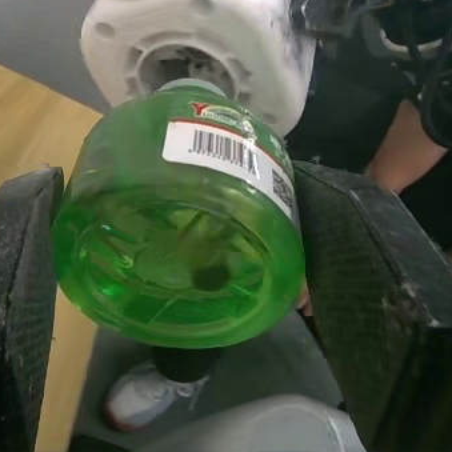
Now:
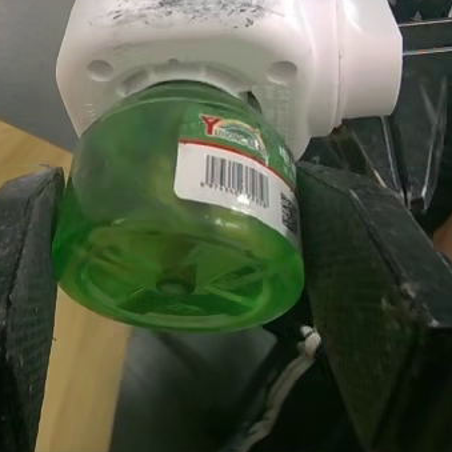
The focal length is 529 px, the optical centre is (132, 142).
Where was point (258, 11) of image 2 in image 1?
moved
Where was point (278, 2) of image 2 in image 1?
moved
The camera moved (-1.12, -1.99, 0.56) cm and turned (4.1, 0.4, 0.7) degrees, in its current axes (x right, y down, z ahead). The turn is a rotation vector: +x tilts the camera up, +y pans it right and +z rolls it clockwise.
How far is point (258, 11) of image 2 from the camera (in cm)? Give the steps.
In image 1: it moved, so can't triangulate
Estimated depth ≈ 9.4 cm
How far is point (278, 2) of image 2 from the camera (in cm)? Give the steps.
In image 1: it moved, so can't triangulate
Estimated depth ≈ 10.0 cm
